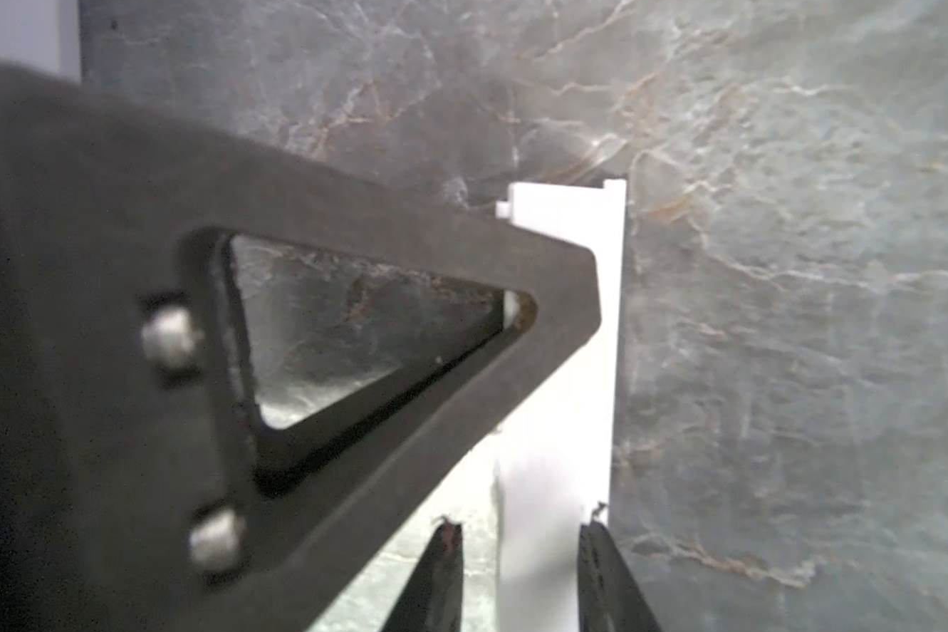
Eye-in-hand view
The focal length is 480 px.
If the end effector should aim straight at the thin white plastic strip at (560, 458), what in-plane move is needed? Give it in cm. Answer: Right 0.8 cm, up 1.8 cm.
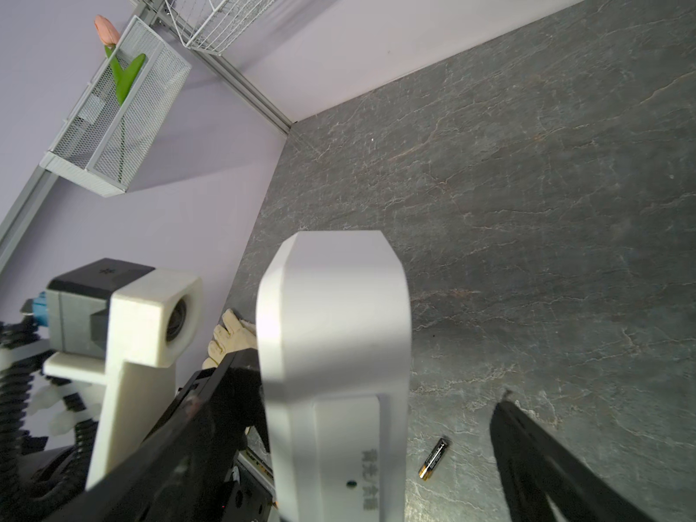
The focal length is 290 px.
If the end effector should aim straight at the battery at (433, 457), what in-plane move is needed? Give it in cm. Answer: Right 9.0 cm, down 23.5 cm.
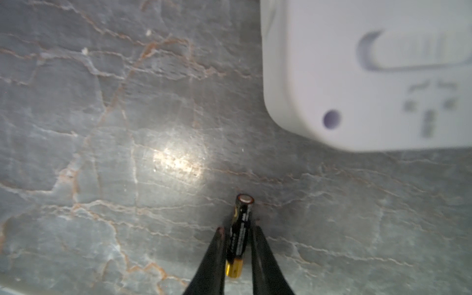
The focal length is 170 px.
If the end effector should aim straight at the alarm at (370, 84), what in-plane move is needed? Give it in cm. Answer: Right 2.9 cm, up 8.2 cm.
